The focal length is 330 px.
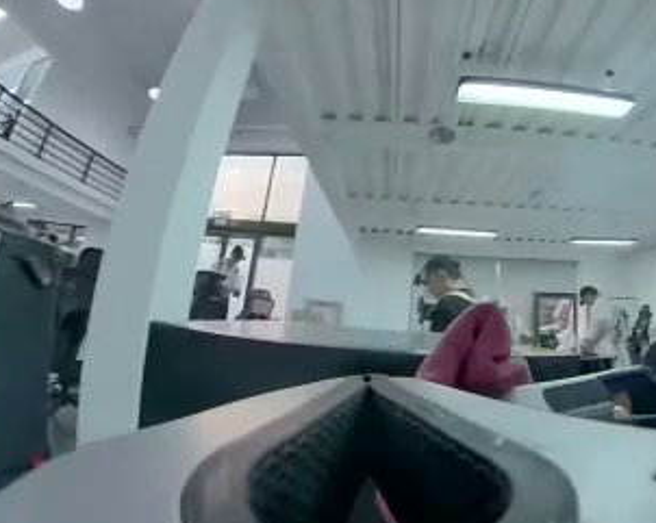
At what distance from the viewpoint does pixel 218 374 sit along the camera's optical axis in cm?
25.1

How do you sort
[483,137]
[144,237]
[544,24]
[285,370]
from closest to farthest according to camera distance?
1. [285,370]
2. [144,237]
3. [544,24]
4. [483,137]

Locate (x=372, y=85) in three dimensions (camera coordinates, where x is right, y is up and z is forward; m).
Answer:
(0.330, 1.357, 2.292)

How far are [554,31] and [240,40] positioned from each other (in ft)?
5.976

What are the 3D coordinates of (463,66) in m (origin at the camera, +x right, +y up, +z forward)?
(0.928, 1.341, 1.900)

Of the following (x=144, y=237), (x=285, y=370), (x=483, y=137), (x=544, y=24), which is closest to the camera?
(x=285, y=370)

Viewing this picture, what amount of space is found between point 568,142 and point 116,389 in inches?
137.90

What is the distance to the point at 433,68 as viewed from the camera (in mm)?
1983

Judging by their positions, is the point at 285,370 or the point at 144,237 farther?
the point at 144,237

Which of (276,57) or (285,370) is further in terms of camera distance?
(276,57)

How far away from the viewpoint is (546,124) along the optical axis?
2328mm

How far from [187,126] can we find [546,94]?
1928 millimetres

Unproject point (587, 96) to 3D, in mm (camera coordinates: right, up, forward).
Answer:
(1549, 956, 1458)

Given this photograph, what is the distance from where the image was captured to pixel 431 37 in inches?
67.70

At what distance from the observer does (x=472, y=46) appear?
1709mm

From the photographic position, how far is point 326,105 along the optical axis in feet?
8.624

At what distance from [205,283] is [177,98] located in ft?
4.346

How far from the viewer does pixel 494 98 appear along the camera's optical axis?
1.689m

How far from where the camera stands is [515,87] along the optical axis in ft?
5.117

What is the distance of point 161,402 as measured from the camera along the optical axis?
253 millimetres

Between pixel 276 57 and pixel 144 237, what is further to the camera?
pixel 276 57

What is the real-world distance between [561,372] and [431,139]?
2.307m

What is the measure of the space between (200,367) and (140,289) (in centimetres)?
87.2
